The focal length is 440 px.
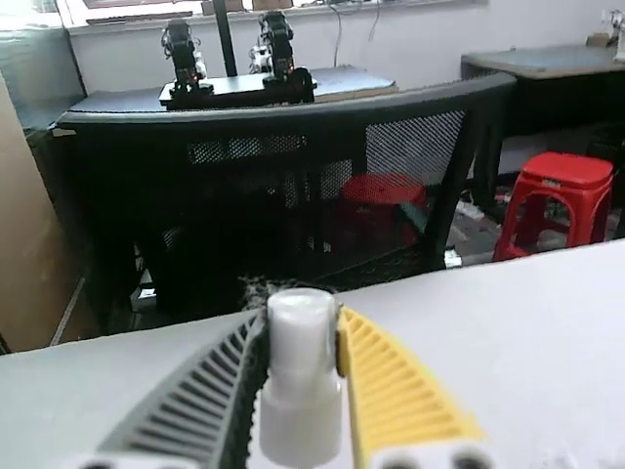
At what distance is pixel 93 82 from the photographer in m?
1.932

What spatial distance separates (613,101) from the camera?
2250 mm

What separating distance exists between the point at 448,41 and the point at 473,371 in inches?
84.75

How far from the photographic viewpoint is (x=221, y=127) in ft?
1.469

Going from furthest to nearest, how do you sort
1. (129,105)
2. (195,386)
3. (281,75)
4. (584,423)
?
(129,105), (281,75), (584,423), (195,386)

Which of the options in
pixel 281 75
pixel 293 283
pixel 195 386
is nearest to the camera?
pixel 195 386

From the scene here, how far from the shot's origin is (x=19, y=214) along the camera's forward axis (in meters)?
1.207

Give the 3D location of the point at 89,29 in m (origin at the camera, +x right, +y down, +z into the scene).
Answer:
(-0.935, -0.863, 1.845)

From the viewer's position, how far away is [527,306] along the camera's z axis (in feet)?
1.408

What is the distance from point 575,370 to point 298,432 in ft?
1.030

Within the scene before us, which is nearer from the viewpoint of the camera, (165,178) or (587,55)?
(165,178)

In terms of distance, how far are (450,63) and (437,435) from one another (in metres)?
2.395

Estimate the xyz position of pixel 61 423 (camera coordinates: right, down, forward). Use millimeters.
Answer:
(-204, 151, 358)

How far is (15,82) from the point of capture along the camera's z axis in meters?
1.337

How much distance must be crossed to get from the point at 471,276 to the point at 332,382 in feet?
1.274

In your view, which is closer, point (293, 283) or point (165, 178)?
point (165, 178)

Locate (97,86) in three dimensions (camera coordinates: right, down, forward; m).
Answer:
(-0.948, -0.658, 1.941)

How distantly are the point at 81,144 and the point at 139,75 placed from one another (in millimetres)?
1712

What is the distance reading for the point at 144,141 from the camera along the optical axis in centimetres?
45.0

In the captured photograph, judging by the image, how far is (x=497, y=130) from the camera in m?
2.205

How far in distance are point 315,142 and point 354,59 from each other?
1774mm

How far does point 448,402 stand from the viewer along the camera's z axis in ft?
0.298

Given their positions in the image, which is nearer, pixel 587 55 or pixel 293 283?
pixel 293 283
